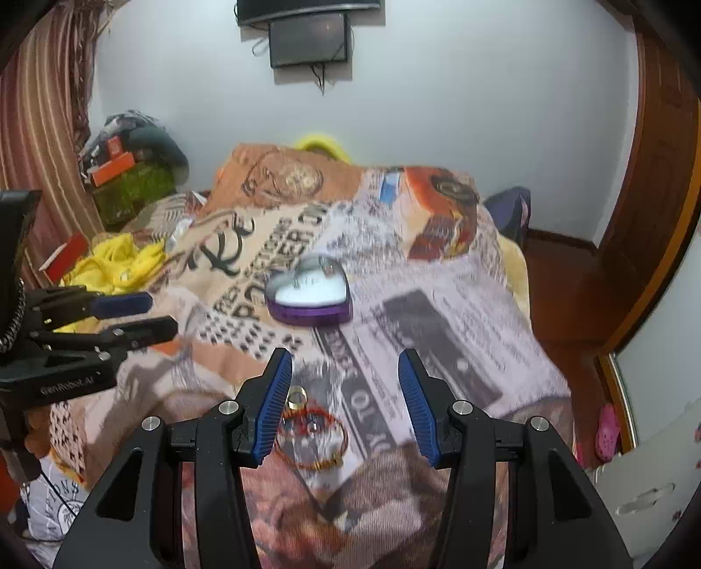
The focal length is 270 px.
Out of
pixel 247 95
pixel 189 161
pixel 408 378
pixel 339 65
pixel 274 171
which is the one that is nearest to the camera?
pixel 408 378

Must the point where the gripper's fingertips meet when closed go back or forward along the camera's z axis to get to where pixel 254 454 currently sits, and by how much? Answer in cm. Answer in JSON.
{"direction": "back", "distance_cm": 6.7}

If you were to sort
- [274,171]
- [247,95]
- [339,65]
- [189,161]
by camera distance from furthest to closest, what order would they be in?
[189,161], [247,95], [339,65], [274,171]

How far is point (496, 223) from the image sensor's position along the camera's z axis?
4.003ft

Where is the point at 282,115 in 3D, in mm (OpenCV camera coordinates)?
(-327, -960, 1243)

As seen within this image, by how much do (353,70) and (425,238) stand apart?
1188 millimetres

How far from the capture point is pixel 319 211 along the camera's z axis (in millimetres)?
465

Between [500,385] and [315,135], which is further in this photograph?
[315,135]

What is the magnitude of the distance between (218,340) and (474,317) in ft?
0.95

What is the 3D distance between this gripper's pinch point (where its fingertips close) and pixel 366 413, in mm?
107

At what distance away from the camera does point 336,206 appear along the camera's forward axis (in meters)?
0.49

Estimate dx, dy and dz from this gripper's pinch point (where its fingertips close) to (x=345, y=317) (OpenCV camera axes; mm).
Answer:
(3, -6, 170)

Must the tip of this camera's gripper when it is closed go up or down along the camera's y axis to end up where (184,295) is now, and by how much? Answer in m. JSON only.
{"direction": "up", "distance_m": 0.029}

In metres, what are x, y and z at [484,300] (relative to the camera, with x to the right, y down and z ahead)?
(0.183, 0.015, 0.313)

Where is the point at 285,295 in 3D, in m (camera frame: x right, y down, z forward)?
(-0.067, 0.007, 0.315)

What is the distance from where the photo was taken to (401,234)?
446 millimetres

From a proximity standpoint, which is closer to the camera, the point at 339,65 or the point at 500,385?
the point at 500,385

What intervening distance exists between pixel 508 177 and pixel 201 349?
1707mm

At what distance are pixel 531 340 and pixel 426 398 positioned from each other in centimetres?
26.5

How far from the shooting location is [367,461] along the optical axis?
0.580 feet

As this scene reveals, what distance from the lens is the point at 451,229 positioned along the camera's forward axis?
48.9 cm

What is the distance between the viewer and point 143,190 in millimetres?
1250

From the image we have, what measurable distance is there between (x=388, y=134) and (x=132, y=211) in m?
1.41

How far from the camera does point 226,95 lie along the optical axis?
115.4cm

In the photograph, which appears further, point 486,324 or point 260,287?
point 260,287

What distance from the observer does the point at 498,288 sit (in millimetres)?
361

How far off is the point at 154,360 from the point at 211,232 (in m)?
0.42
